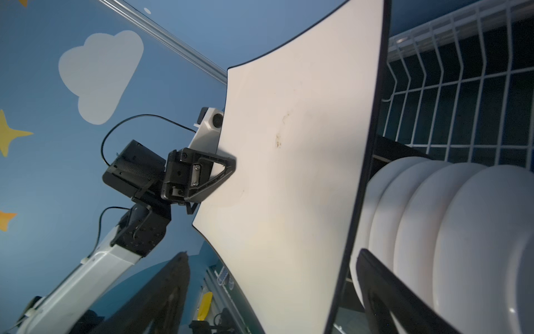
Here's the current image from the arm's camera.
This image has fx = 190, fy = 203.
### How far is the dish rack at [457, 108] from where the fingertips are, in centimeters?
40.6

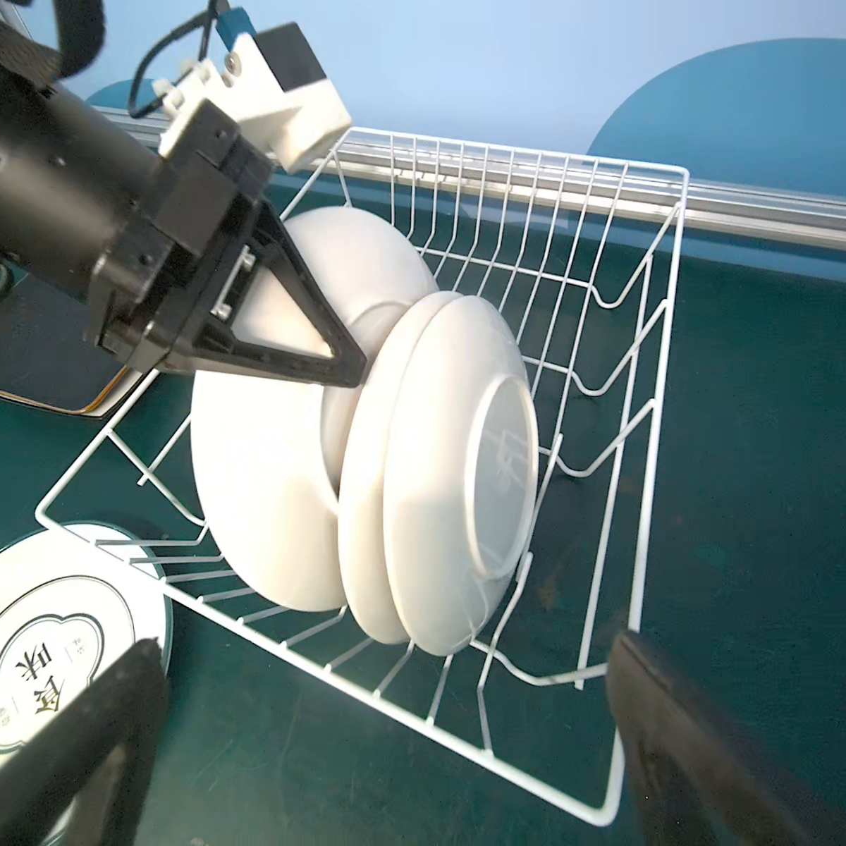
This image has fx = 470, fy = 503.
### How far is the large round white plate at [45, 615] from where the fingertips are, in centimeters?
38.0

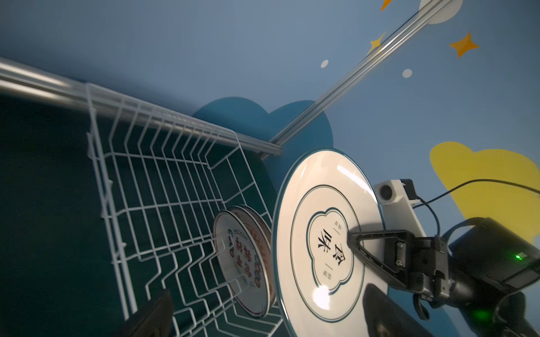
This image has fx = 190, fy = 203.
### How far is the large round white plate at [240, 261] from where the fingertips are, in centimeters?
31.5

